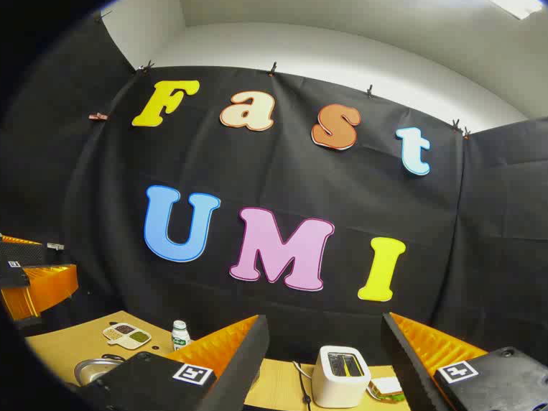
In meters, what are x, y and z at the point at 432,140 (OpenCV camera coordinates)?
(0.833, -0.421, 0.986)

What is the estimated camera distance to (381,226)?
34.81 inches

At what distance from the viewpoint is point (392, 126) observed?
1.010 m

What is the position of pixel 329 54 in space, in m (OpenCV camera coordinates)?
(0.313, -1.235, 1.281)

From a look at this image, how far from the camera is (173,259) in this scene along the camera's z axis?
87.5cm

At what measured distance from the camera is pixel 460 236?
0.853 metres

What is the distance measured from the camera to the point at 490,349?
433 mm

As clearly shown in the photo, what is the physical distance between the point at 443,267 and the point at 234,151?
3.771 ft

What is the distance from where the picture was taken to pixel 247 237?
0.890 meters

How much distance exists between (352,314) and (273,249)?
0.449 m

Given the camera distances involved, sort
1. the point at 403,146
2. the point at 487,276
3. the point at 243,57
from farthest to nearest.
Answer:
1. the point at 243,57
2. the point at 403,146
3. the point at 487,276

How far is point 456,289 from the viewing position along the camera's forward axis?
0.753 m

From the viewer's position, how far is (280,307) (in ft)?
2.741

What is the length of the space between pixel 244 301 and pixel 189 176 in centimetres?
62.6

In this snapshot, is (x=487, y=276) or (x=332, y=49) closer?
(x=487, y=276)

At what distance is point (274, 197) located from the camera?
929mm

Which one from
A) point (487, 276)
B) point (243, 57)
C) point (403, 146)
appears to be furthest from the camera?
point (243, 57)

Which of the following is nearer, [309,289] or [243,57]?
[309,289]

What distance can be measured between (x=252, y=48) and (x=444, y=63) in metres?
1.795

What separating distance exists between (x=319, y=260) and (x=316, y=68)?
130.5cm

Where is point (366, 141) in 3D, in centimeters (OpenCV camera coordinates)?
(42.1, -34.6, 98.3)

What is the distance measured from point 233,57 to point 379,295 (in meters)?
1.713
